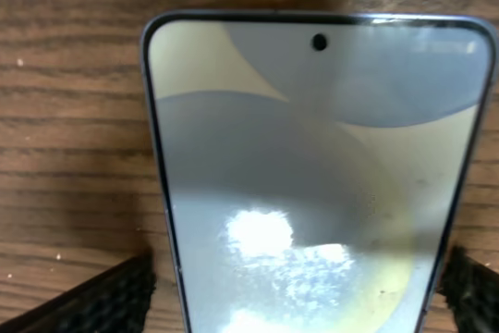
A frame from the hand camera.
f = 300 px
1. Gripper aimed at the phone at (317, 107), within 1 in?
No
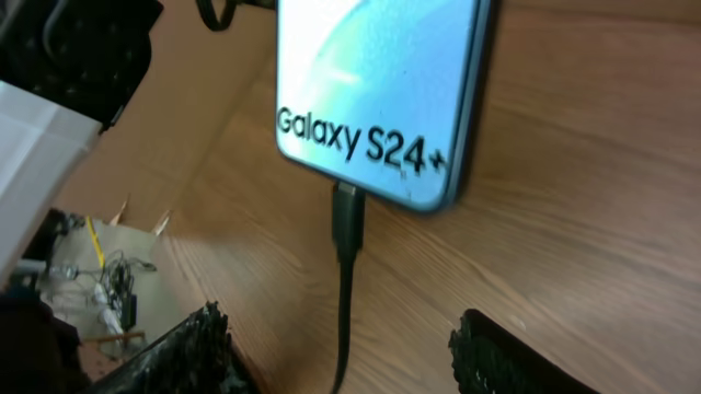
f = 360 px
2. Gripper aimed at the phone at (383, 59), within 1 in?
No
